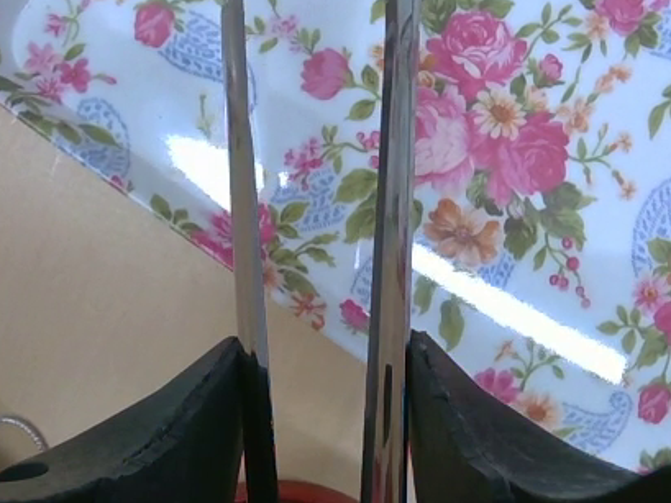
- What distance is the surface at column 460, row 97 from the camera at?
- Roughly 20.4 cm from the viewpoint.
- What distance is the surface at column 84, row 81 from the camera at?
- Roughly 19.6 cm from the viewpoint.
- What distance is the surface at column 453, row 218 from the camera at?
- Roughly 20.5 cm from the viewpoint.
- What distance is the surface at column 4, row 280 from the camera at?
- Roughly 19.9 cm from the viewpoint.
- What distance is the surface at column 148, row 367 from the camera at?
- Roughly 20.3 cm from the viewpoint.
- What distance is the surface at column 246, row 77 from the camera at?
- Roughly 19.9 cm from the viewpoint.
